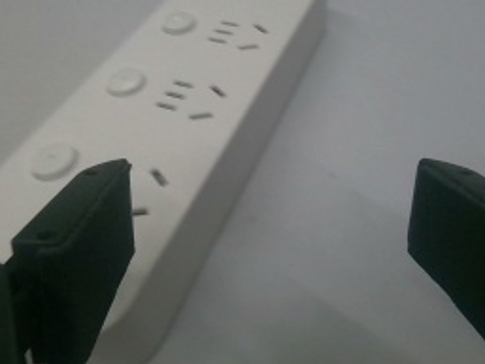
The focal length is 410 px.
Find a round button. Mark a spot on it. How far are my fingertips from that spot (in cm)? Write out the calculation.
Where the fingertips would meet: at (258, 182), depth: about 11.2 cm
Round button: at (51, 163), depth: about 13.0 cm
Forward = object depth - fingertip depth = 13.0 - 11.2 = 1.8 cm
Right of the fingertips: about -6.4 cm
Down from the fingertips: about -0.5 cm
Total distance = sqrt(forward^2 + right^2 + down^2) = sqrt(1.8^2 + (-6.4)^2 + (-0.5)^2) = 6.7 cm
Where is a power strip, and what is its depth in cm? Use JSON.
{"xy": [178, 106], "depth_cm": 14.5}
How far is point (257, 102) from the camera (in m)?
0.148
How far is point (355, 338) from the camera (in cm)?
12.0
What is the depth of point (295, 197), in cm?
15.4
